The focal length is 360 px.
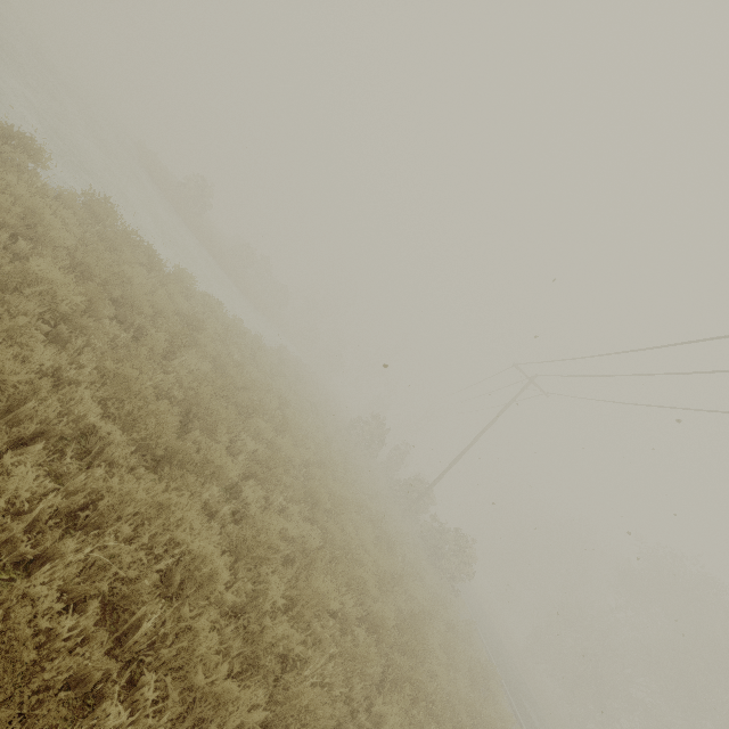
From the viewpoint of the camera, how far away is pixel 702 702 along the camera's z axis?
74.7ft

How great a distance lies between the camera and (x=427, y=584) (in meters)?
13.9

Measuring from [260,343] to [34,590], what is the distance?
44.5 feet

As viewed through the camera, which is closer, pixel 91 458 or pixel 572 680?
pixel 91 458

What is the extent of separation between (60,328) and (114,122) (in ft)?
96.9

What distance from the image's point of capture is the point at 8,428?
3.12 m

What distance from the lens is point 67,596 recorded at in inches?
95.9

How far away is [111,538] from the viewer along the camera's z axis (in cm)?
300

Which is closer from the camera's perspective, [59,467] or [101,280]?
[59,467]

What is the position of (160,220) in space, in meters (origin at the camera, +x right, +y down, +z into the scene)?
(-9.79, -6.90, 17.45)

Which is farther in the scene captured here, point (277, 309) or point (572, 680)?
point (277, 309)

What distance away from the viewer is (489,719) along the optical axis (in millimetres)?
9609

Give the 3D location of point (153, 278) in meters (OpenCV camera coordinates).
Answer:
(-5.17, -2.11, 8.92)

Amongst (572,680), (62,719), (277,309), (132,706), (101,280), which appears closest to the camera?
(62,719)

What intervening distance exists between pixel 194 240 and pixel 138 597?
23368 mm

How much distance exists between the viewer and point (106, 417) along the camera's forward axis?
4.47m

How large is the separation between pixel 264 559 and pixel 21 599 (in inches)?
109

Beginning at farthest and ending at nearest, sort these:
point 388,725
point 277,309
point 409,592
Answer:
point 277,309 > point 409,592 > point 388,725

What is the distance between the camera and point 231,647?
3.61 metres
